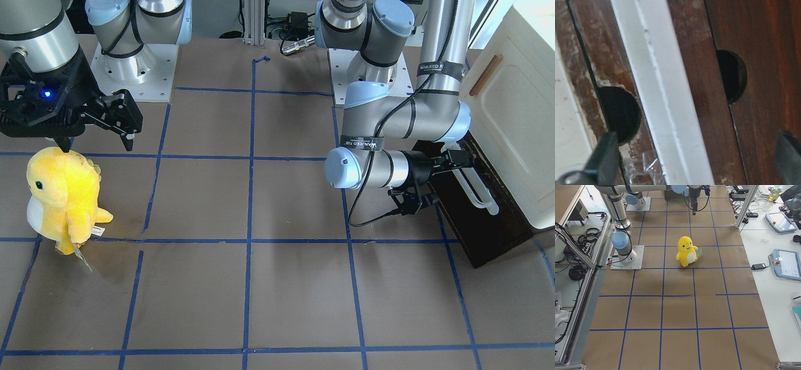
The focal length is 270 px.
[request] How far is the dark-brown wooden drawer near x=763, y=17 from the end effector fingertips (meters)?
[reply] The fingertips are 0.092 m from the dark-brown wooden drawer near x=763, y=17.
